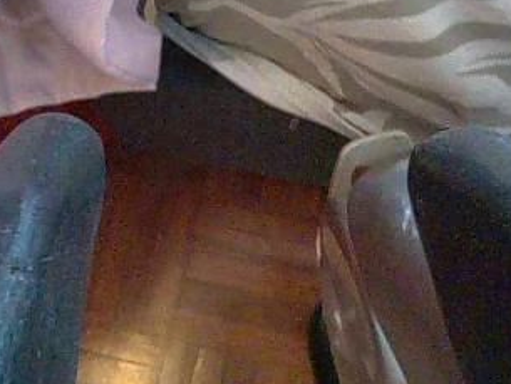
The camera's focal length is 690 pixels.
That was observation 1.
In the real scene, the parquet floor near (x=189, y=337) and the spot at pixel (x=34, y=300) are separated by 20.5 inches, point to point.
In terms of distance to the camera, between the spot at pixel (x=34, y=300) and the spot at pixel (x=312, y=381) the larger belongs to the spot at pixel (x=312, y=381).
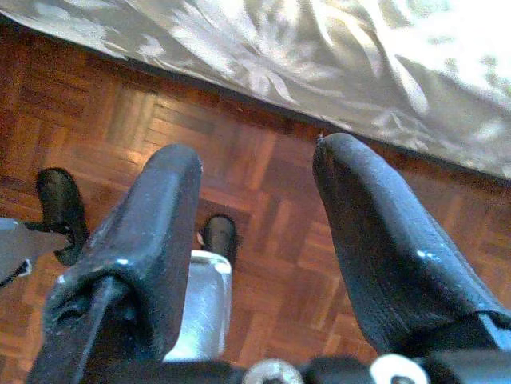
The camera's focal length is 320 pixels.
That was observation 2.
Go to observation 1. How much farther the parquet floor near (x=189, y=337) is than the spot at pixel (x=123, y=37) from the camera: 12.8 inches.
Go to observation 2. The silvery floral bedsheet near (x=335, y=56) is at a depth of 12.1 inches.
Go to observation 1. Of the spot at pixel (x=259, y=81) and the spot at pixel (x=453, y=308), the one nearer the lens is the spot at pixel (x=453, y=308).
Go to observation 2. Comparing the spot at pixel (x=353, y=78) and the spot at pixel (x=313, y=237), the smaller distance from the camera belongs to the spot at pixel (x=353, y=78).
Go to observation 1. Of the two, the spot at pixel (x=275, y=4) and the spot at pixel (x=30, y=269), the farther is the spot at pixel (x=275, y=4).
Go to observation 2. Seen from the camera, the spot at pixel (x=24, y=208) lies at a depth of 26.1 inches.
